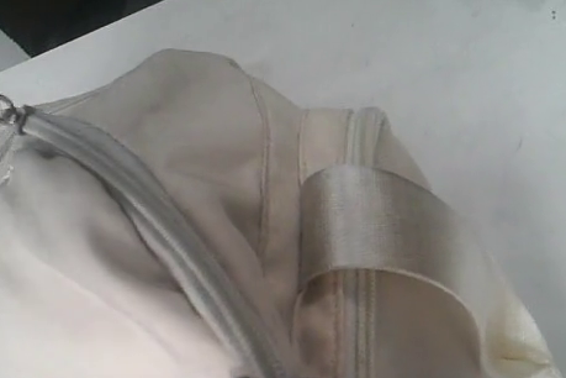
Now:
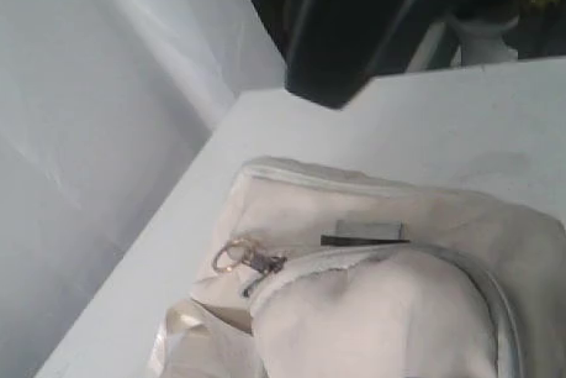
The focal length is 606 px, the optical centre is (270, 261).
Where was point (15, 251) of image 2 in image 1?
out of view
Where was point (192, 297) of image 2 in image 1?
out of view
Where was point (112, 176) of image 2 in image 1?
out of view
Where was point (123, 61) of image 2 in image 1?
out of view
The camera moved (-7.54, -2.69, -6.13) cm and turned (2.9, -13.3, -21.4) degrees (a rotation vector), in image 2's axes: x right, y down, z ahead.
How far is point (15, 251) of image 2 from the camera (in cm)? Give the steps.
Match in image 1: out of view, so can't triangulate
Depth ≈ 66.4 cm
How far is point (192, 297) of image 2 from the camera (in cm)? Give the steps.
Match in image 1: out of view, so can't triangulate
Depth ≈ 48.1 cm
